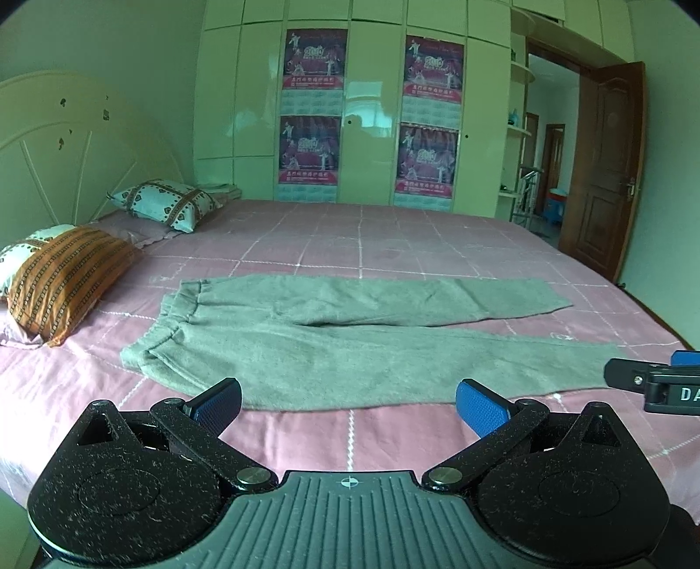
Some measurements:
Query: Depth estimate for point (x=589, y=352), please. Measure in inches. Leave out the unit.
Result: 19.4
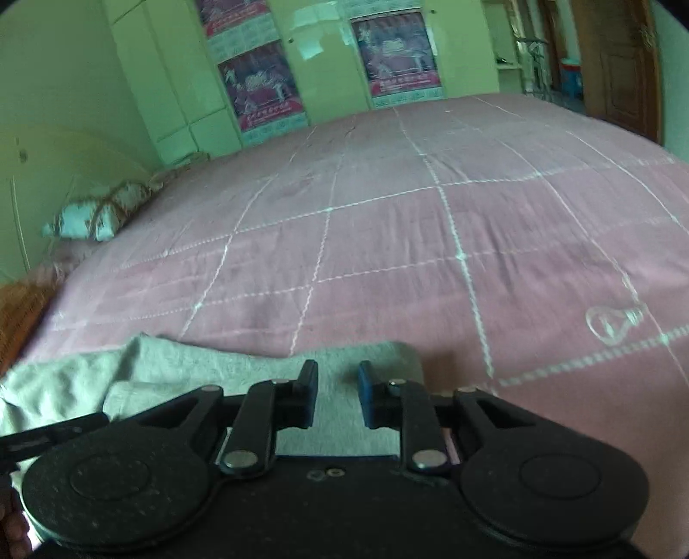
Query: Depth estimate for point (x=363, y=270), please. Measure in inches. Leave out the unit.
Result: 12.4
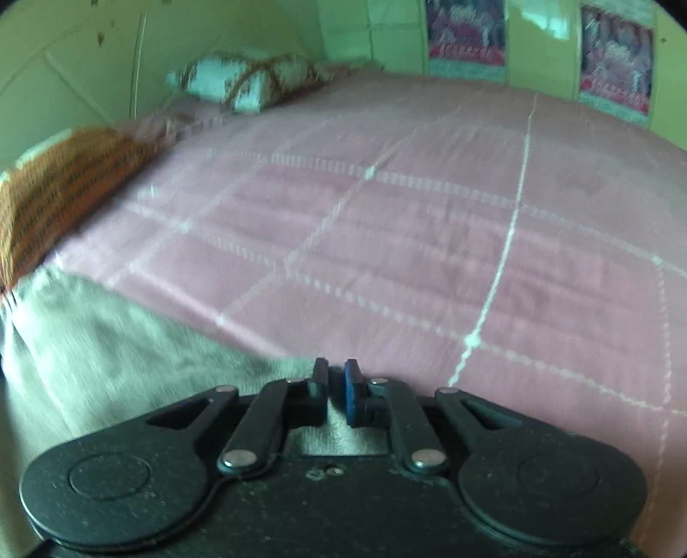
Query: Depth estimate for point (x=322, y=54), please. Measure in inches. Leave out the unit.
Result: 56.1
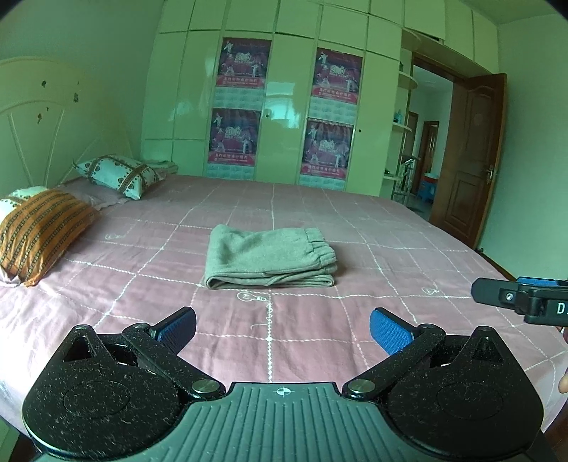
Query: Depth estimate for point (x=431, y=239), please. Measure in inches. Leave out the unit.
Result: 37.6
